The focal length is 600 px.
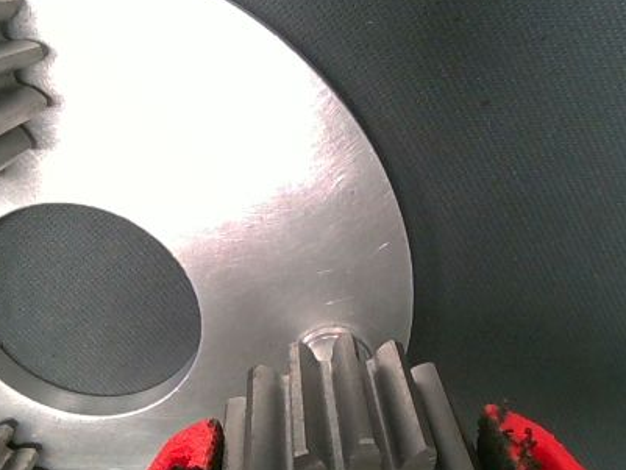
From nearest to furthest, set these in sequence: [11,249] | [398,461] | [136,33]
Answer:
[398,461], [136,33], [11,249]

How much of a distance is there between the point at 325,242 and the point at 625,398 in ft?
0.284

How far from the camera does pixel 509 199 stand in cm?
12.2

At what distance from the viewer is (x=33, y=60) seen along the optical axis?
0.098 m

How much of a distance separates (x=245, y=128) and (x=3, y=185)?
0.152ft

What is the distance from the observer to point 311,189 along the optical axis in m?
0.112

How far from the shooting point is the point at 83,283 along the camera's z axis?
12.5 cm

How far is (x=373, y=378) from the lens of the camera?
9.3 cm

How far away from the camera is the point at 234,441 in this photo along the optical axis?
8.7 centimetres

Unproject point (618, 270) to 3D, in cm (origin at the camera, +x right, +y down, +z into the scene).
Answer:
(6.6, 0.8, 12.9)

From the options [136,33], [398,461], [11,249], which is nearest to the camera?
[398,461]

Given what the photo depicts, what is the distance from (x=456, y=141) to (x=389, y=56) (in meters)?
0.021

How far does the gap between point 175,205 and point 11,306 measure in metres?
0.047

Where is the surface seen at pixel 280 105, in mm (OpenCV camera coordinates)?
(-6, -23, 106)

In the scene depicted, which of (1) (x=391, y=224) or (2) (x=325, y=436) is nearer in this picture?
(2) (x=325, y=436)

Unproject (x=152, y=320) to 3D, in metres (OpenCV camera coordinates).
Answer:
(-0.035, 0.019, 0.129)

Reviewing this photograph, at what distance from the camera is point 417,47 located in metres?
0.110

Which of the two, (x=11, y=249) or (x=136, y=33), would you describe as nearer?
(x=136, y=33)

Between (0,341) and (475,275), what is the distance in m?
0.105

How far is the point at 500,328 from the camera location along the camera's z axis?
134 millimetres

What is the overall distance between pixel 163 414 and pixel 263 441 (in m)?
0.059

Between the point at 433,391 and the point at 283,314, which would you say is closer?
the point at 433,391

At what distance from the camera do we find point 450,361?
137 millimetres
